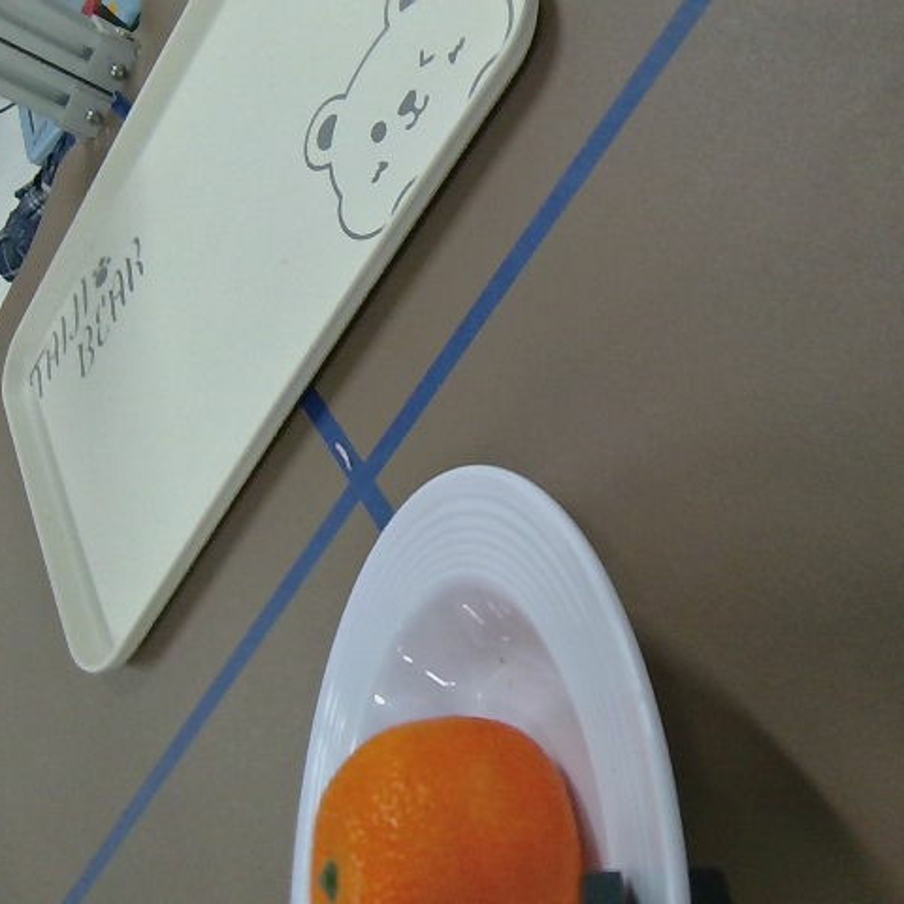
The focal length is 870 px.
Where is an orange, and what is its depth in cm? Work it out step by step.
Pixel: (447, 810)
Edges: (319, 810), (573, 810)
Size in pixels = 573 - 319 = 254 px
True size ~ 5.8 cm
Depth = focal length * true size / size in pixels = 870 * 5.8 / 254 = 19.9 cm
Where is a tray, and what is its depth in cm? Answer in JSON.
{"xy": [290, 136], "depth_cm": 41.3}
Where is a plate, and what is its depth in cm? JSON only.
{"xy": [484, 611], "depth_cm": 22.6}
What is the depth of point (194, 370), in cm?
42.7
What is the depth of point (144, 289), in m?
0.476
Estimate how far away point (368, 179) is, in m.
0.369
